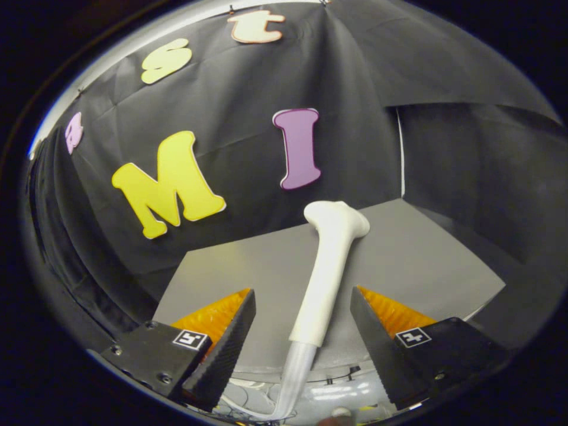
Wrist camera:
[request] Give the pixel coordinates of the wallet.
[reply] No wallet in view, so I can't say.
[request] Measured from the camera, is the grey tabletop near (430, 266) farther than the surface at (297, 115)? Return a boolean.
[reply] False
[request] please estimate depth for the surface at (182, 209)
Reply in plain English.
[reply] The camera depth at the surface at (182, 209) is 578 mm.
